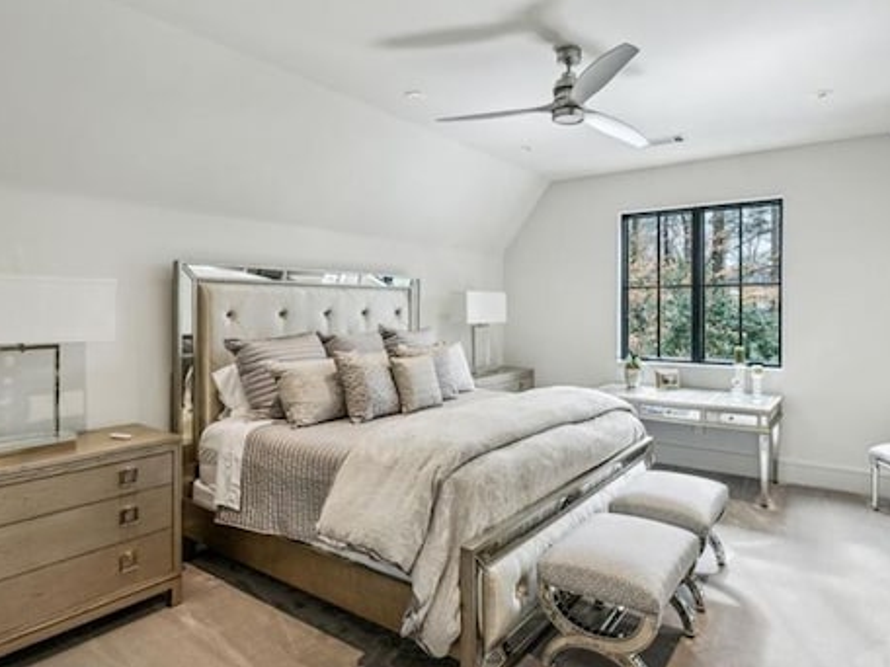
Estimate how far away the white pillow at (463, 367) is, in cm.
407.4
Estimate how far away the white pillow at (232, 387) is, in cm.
339.5
